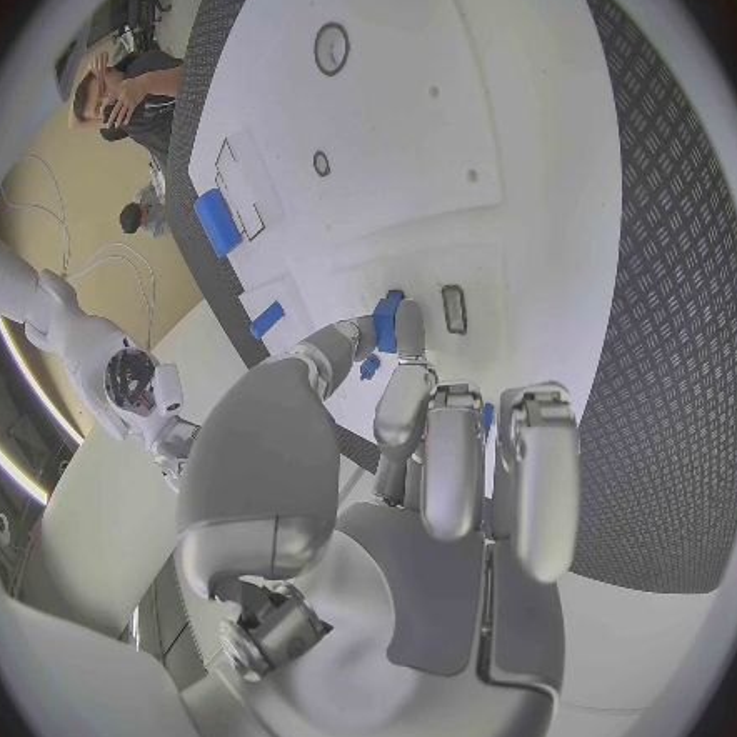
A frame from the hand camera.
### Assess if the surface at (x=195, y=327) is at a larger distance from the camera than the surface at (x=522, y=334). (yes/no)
yes

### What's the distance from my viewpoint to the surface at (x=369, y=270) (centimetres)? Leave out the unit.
13.7

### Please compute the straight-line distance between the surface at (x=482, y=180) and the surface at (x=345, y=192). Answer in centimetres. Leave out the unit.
7.2

